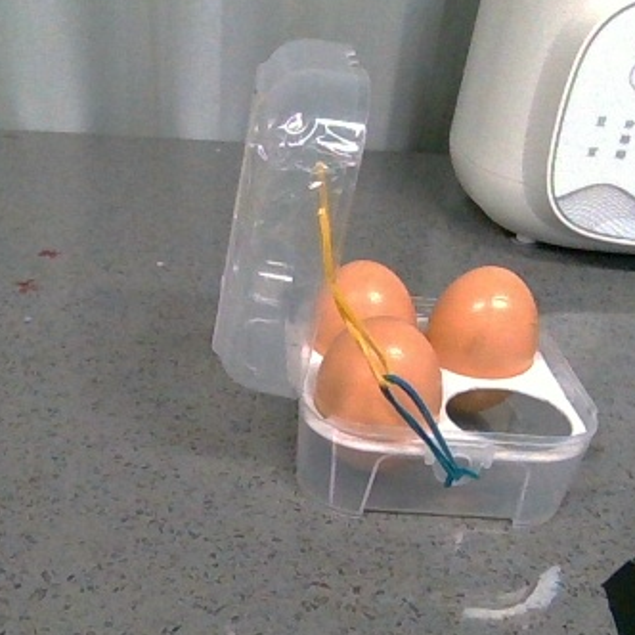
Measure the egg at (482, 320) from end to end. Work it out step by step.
Actual size ≈ 4.3 cm
Edges: (482, 266), (482, 377)
Size in the image = 377 - 266 = 111 px
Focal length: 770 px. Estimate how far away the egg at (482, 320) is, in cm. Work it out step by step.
Distance = focal length · actual size / size in the image = 770 · 4.3 / 111 = 29.8 cm
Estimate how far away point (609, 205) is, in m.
0.439
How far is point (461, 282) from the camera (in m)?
0.293
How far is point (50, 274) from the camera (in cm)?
42.2
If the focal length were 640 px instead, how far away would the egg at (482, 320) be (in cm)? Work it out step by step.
Distance = focal length · actual size / size in the image = 640 · 4.3 / 111 = 24.8 cm
